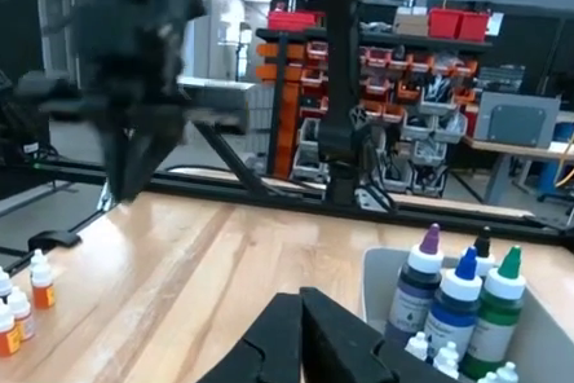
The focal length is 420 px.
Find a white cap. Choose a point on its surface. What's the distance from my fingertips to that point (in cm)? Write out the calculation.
Where the fingertips would meet: at (298, 302), depth ≈ 10.9 cm
White cap: at (1, 318), depth ≈ 32.9 cm
Ahead = object depth - fingertip depth = 32.9 - 10.9 = 22.0 cm
Right of the fingertips ≈ -21.4 cm
Down from the fingertips ≈ 5.1 cm
Distance = √(ahead² + right² + down²) = √(22.0² + (-21.4)² + 5.1²) = 31.1 cm
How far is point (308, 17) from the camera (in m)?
2.399
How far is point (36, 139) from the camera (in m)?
0.777
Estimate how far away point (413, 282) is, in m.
0.359
